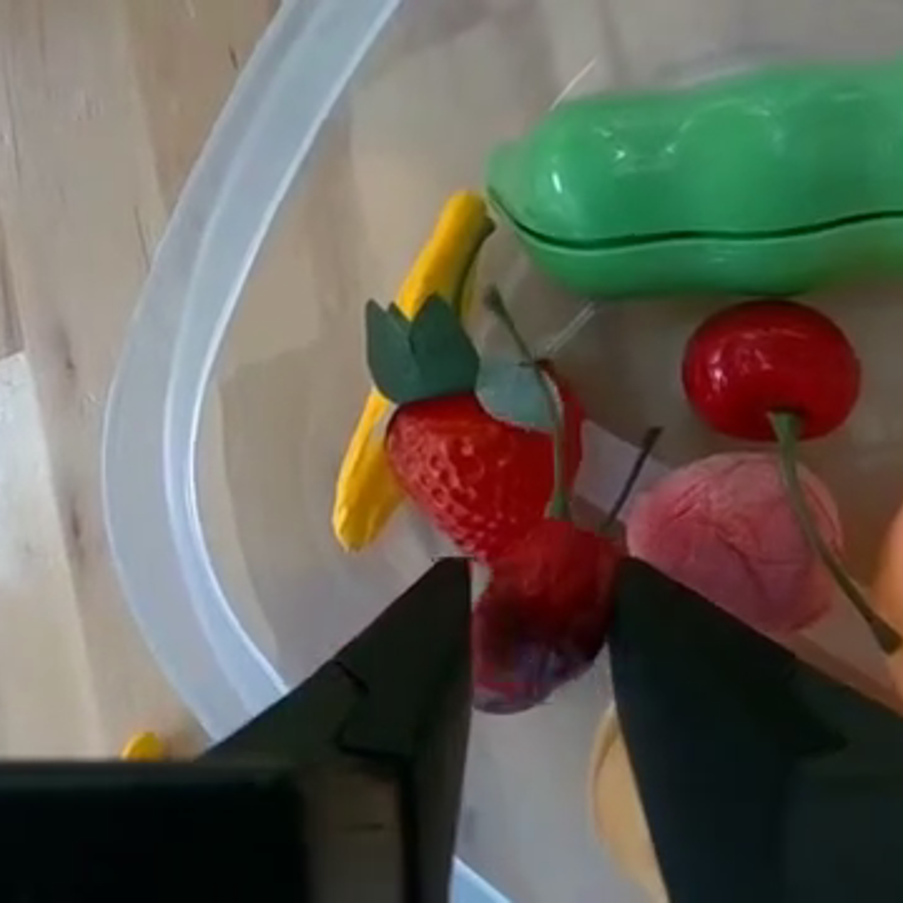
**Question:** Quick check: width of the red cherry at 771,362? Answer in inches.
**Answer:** Roughly 1 inch.

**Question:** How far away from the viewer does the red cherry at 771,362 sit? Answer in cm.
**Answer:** Roughly 11 centimeters.

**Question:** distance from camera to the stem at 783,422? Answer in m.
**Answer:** Close to 0.11 meters.

